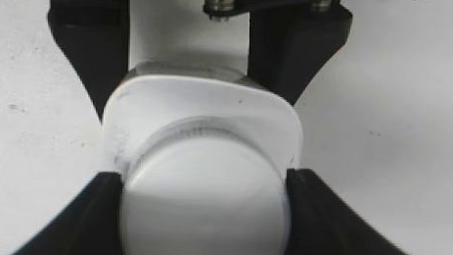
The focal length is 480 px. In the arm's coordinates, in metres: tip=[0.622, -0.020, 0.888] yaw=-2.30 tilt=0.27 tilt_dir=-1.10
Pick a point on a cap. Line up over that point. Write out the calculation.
Cap: at (202, 226)
Spot straight below the gripper: (204, 205)
Offset right in the image ≈ -0.003 m
Offset up in the image ≈ 0.004 m
Image right, in the arm's axes = (cos(yaw), sin(yaw)) = (cos(-2.30), sin(-2.30)) = (-0.666, -0.746)
Image up, in the arm's axes = (-sin(yaw), cos(yaw)) = (0.746, -0.666)
Move = offset right × image right + offset up × image up = -0.003 × (-0.666, -0.746) + 0.004 × (0.746, -0.666) = (0.005, 0.000) m
New position = tip + move = (0.622, -0.020) + (0.005, 0.000) = (0.627, -0.020) m
Length of the move = √(0.005² + 0.000²) = 0.005 m
Lined up to begin with (within 0.02 m)? 0.005 < 0.02, so yes
